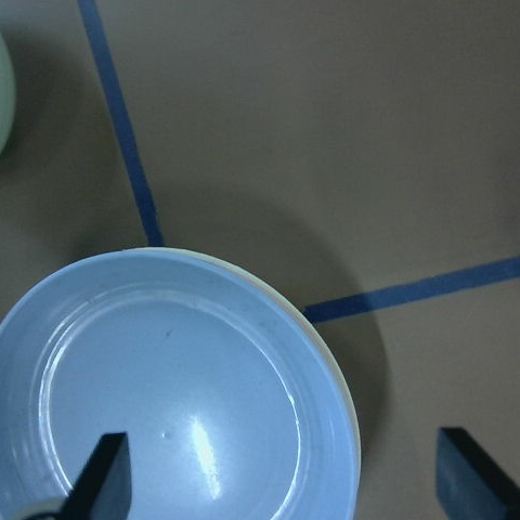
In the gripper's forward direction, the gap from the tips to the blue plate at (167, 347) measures 0.12 meters.
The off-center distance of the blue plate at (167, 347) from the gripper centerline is 0.05 meters left.
